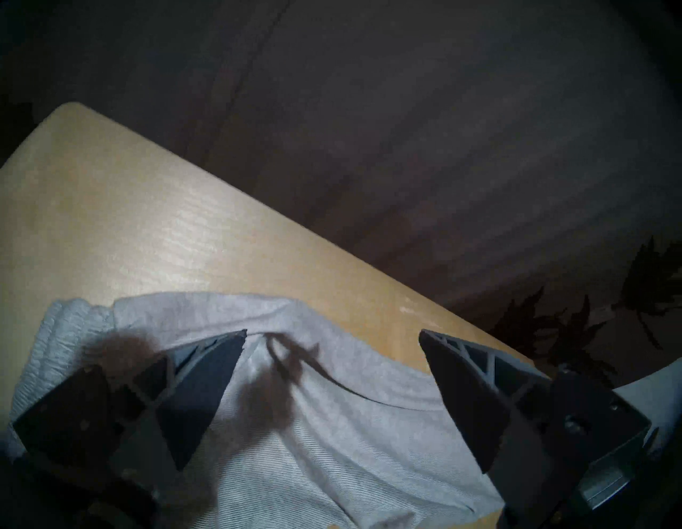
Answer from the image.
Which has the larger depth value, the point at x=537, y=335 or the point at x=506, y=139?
the point at x=537, y=335

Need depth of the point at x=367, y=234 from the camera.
108 cm

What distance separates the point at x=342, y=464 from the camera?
19 cm

